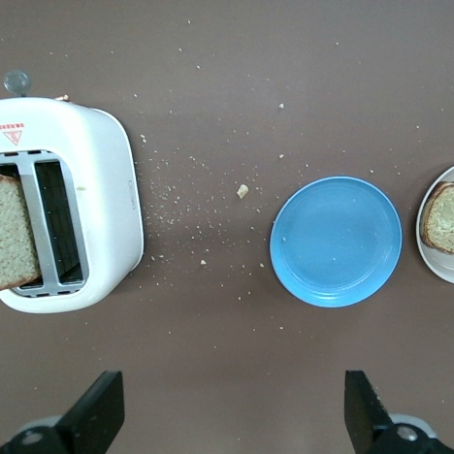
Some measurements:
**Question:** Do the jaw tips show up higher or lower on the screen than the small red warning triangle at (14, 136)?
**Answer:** lower

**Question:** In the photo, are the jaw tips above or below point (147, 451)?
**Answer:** above

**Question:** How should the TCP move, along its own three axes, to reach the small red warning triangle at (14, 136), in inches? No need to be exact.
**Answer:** 9 in left; 6 in up; 8 in forward

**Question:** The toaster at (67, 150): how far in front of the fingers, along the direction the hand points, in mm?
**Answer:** approximately 213 mm

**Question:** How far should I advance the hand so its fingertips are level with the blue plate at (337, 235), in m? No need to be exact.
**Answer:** approximately 0.41 m

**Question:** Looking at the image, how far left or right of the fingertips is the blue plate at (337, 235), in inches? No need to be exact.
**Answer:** 5 in right

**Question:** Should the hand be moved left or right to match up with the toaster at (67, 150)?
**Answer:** left

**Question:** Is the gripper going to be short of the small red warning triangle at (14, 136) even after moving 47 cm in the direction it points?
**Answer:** nope

